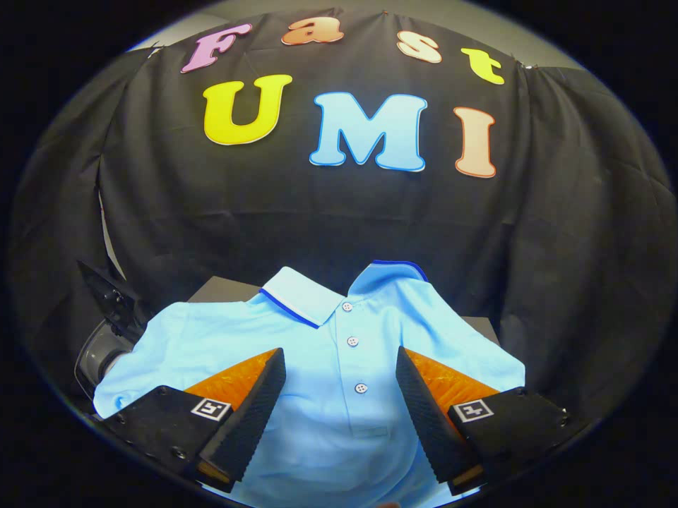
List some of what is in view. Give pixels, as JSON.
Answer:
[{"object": "shirt", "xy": [342, 367]}]

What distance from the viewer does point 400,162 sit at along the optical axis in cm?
64.4

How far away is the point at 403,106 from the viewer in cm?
55.8

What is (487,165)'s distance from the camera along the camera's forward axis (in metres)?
0.61

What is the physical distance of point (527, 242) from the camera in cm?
59.8

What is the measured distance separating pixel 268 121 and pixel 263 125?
0.02 m

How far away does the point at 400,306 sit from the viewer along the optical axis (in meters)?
0.23

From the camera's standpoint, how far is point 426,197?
67.9 cm

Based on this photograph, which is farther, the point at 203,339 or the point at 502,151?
the point at 502,151

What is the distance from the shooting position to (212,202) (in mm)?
707

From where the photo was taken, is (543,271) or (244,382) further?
(543,271)

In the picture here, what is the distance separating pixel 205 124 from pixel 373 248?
789 millimetres

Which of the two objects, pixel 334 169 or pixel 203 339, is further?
pixel 334 169

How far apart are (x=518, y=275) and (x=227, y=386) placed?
0.86 metres

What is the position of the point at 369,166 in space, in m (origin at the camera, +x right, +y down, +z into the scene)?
(0.089, -0.310, 0.658)

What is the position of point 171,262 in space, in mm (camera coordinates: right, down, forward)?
(-674, 29, 756)

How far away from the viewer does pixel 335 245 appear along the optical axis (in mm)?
781

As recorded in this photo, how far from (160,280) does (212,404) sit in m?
1.00
